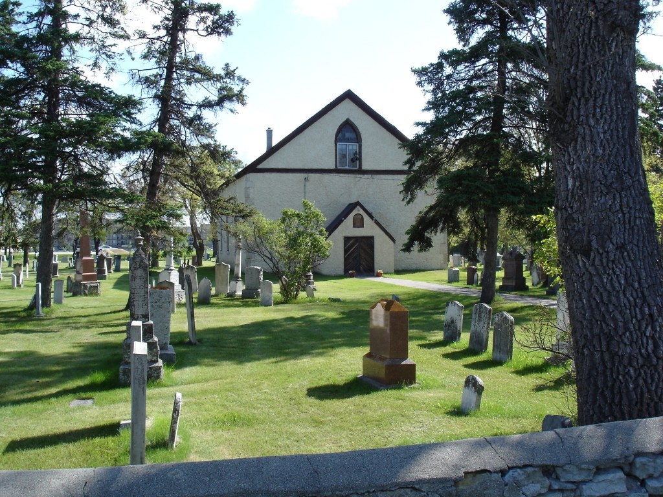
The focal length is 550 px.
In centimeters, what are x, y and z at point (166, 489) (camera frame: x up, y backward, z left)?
(-123, -282, 84)

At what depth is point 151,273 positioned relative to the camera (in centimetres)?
3481

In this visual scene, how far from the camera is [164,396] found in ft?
26.1

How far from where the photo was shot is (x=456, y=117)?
55.8ft

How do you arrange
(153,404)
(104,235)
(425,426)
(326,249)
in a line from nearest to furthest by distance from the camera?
1. (425,426)
2. (153,404)
3. (104,235)
4. (326,249)

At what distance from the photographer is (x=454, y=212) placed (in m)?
18.8

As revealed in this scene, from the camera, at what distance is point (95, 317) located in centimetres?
1661

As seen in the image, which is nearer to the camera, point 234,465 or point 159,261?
point 234,465

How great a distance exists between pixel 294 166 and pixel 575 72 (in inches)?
1178

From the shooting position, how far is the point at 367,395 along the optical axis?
7715 millimetres

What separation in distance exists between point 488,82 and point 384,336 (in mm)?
12432

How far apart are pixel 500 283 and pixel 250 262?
1341cm

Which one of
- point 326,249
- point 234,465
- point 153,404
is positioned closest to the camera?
point 234,465

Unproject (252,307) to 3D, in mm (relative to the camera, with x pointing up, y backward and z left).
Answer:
(-2012, -19016, 2723)

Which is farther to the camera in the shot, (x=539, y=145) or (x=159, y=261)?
(x=159, y=261)

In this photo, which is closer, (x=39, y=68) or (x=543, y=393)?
(x=543, y=393)

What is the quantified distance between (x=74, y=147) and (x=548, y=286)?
57.6 ft

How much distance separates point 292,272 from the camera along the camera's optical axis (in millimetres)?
20891

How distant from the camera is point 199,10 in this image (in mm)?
17641

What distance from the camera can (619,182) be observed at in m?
4.43

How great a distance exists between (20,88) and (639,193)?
1601cm

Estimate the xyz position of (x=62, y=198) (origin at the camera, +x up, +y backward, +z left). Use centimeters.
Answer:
(125, -1399, 680)

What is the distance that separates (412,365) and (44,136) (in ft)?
34.6
